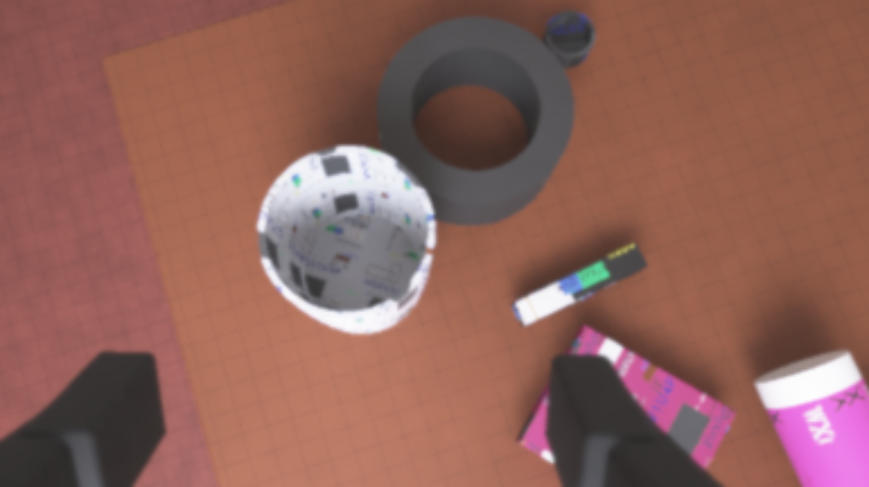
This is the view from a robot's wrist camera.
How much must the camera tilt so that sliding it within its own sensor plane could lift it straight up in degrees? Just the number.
76
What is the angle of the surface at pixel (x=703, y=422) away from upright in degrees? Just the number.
90
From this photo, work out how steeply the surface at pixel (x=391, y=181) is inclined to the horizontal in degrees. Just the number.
88
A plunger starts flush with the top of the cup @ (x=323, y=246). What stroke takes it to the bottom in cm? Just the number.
10
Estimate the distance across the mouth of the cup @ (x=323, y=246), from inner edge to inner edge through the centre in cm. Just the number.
8
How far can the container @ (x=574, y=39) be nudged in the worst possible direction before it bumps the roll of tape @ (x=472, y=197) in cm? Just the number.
2
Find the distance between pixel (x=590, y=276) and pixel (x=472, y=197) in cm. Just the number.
9
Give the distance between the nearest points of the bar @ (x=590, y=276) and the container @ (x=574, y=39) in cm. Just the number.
13
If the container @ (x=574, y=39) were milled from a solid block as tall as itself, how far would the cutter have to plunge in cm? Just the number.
1
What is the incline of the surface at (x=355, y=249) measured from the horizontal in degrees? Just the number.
0
